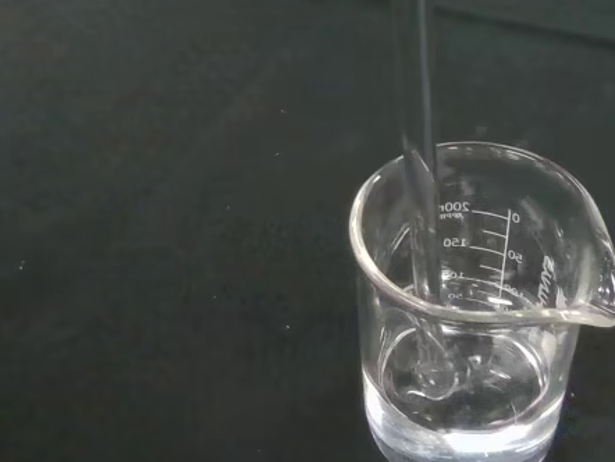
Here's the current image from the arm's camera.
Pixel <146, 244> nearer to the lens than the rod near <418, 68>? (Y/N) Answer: Y
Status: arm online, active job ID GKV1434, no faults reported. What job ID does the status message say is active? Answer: GKV1434
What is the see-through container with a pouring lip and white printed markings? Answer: A glass beaker
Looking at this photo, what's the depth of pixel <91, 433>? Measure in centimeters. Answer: approx. 30.7 centimeters
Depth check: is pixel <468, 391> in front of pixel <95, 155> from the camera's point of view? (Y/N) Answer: Y
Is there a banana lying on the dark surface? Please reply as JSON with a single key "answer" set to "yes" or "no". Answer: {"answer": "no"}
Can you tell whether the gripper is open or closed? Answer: No, the gripper's jaws can't be seen in this photo.
